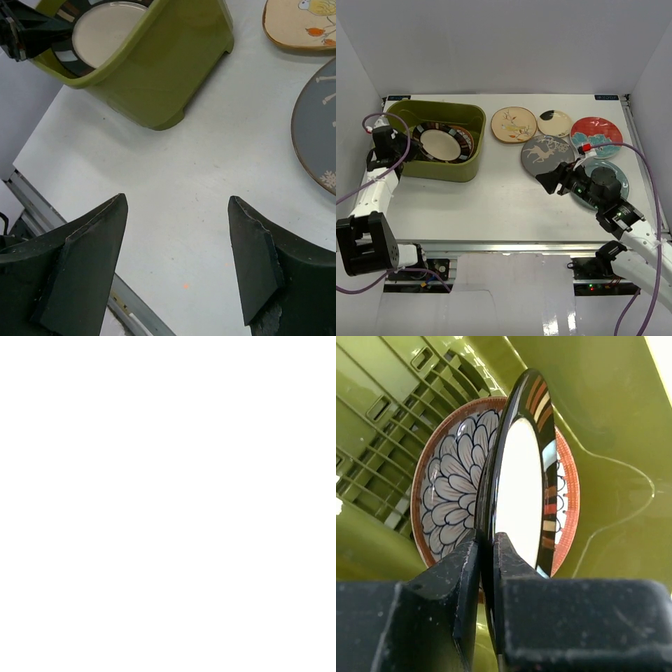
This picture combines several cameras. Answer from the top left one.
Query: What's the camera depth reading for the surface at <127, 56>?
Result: 33.1 cm from the camera.
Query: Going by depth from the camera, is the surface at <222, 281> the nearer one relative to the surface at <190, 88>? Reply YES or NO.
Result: YES
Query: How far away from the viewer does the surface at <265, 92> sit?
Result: It's about 39.1 cm away.
